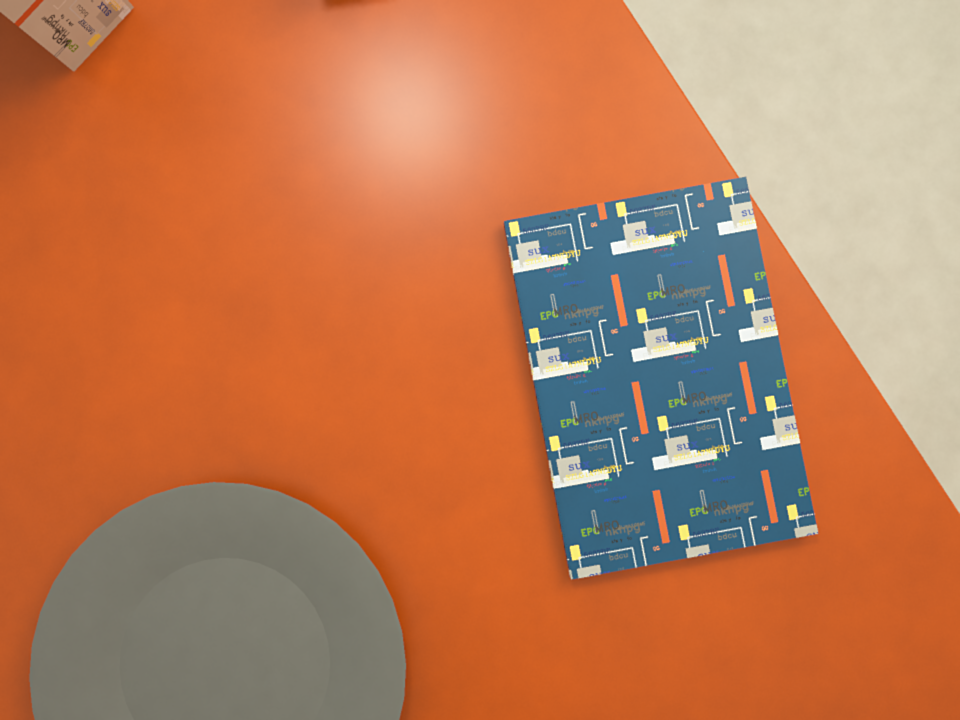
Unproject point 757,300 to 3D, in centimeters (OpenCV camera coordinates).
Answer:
(18.3, -3.9, 58.0)

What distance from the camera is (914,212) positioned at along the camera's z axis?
1.354 meters

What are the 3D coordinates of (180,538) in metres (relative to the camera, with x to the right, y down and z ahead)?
(-0.196, 0.117, 0.574)

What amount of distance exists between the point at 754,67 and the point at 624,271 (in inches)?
36.99

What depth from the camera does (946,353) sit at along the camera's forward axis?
1.343 metres

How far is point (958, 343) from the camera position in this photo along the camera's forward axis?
1343 millimetres

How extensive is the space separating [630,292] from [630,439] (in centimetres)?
9.7

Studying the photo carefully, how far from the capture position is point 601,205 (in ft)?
1.913

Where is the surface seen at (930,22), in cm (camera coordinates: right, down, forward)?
(70.3, -52.6, 136.8)

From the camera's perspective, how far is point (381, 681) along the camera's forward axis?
56.3cm

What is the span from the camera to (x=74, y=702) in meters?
0.566

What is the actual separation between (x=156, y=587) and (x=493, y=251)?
315 millimetres

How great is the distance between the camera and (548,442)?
1.888ft

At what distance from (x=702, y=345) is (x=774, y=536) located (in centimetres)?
13.3

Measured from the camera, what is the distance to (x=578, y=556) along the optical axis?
0.572 m

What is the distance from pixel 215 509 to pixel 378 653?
141mm

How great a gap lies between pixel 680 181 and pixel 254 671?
43.2cm

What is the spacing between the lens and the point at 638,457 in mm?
575
